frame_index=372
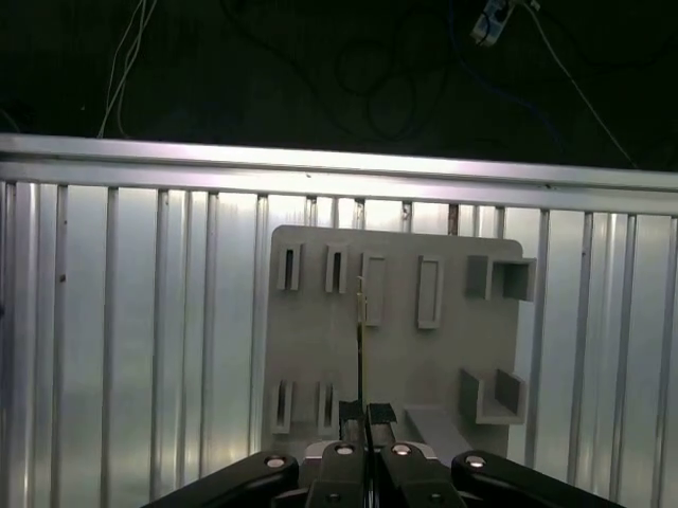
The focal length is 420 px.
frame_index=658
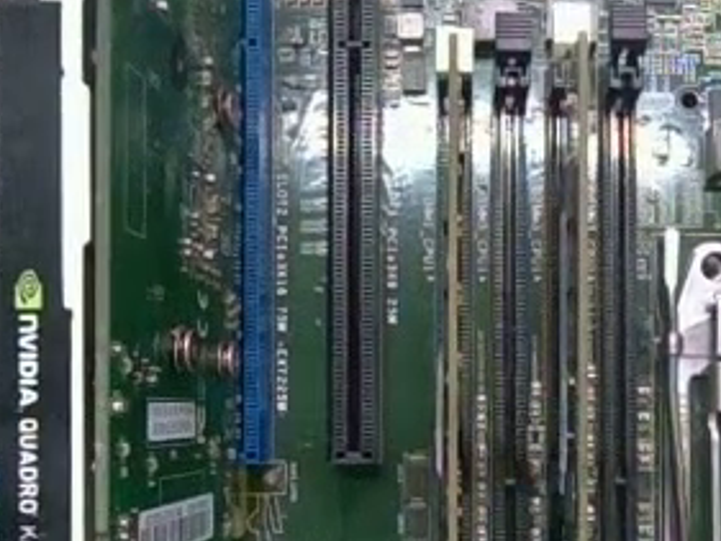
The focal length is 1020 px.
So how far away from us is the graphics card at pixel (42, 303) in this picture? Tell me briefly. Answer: About 13cm from the camera.
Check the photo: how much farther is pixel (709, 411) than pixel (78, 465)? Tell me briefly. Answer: 6cm farther.
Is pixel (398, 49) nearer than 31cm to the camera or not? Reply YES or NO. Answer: YES
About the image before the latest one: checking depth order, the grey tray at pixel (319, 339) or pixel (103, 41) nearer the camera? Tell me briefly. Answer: The grey tray at pixel (319, 339) is closer.
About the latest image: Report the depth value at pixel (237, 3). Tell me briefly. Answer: I'd say 19cm.
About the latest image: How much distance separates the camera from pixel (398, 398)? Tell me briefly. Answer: About 19cm from the camera.
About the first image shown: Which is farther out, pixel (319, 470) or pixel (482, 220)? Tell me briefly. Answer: It would be pixel (482, 220).
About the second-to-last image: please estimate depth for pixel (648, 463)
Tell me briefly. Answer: About 37cm.
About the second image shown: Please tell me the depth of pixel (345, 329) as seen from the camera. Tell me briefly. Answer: Depth: 19cm.
